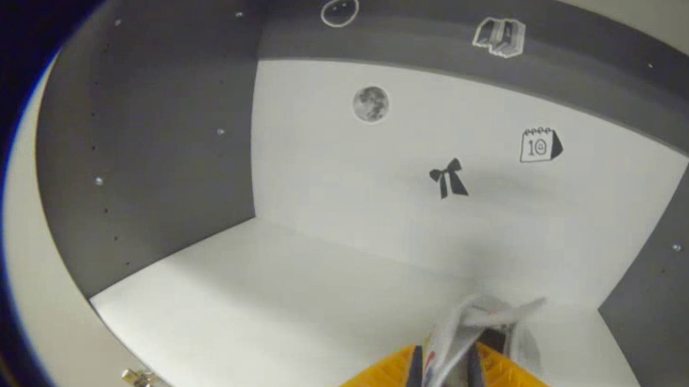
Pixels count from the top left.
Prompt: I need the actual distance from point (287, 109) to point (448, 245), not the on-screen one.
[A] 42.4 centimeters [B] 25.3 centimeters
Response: B

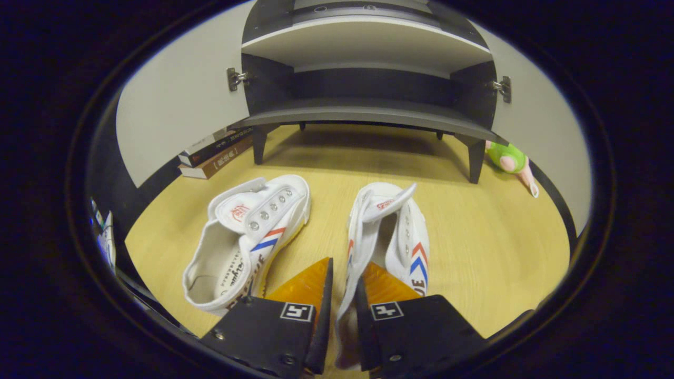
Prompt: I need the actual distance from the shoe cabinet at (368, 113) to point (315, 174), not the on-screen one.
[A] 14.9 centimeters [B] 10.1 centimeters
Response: A

